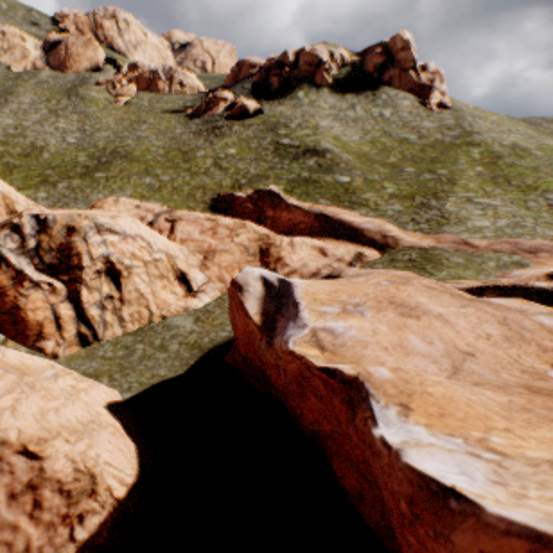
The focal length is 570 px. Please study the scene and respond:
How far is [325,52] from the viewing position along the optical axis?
260ft

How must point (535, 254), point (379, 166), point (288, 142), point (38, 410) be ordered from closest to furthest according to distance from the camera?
point (38, 410) → point (535, 254) → point (379, 166) → point (288, 142)

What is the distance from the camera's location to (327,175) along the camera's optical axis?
55.1 meters

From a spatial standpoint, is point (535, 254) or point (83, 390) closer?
point (83, 390)

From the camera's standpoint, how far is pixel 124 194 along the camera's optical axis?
5097 cm

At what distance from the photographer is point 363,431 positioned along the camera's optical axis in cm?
1377

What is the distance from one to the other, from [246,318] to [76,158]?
154 ft

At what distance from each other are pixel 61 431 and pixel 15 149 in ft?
172

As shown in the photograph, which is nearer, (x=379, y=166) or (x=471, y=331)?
(x=471, y=331)

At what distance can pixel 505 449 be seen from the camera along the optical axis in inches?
480

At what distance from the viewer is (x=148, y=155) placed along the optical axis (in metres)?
62.3

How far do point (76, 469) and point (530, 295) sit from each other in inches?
787

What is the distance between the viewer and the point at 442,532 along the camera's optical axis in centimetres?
984

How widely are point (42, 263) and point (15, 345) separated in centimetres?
524

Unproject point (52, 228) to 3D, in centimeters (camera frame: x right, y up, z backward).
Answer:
(-1279, 275, -3124)

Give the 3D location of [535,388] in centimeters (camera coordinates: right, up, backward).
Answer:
(686, -315, -1732)

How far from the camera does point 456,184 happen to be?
173ft

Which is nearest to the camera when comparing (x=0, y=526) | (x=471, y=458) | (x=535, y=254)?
(x=471, y=458)

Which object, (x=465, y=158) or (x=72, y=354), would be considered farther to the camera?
(x=465, y=158)

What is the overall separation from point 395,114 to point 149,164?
30.6m

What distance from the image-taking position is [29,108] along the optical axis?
74.4 meters

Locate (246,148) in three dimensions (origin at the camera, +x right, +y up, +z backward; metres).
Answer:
(-3.68, 13.66, -63.56)

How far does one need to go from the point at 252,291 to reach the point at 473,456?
497 inches
